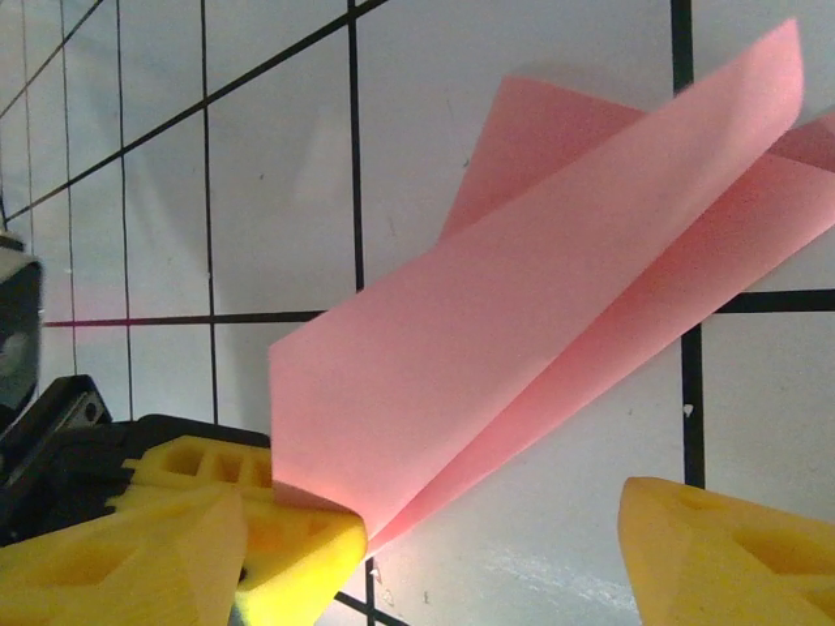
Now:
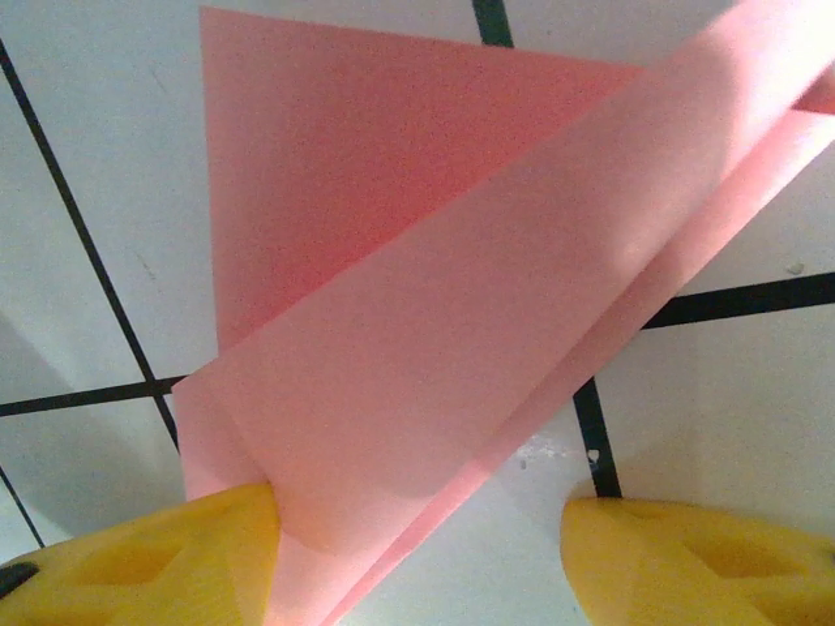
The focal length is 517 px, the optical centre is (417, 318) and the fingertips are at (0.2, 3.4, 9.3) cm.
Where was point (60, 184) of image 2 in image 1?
[355, 162]
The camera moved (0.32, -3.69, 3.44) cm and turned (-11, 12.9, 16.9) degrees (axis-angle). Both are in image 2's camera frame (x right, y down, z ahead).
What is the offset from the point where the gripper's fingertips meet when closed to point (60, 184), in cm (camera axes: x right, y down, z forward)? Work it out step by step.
Same point in image 1: (355, 162)
Lens distortion: small
Without the rotation = (355, 162) rotated by (11, -12.9, -16.9) degrees = (156, 80)
Parallax in y = 80 - 184 = -104 px
Pixels from centre = 80 - 318 = -238 px
Depth = (focal length × move down - pixels from centre × move ahead) / parallax = (517 × (-3.69) - (-238) × 3.44) / (-104) = (-1907.73 - (-818.72)) / (-104) = -1089.01 / (-104) = 10.5 cm
Right of the camera = (x - centre x) × depth / focal length = (60 - 417) × 10.5 / 517 = -7.3 cm
Down from the camera = (y - centre y) × depth / focal length = (184 - 318) × 10.5 / 517 = -2.7 cm
Offset = (right, down, depth) - fingertips = (-7.3, -2.7, 10.5) - (0.2, 3.4, 9.3) = (-7.5, -6.1, 1.2) cm
Between the fingers? no
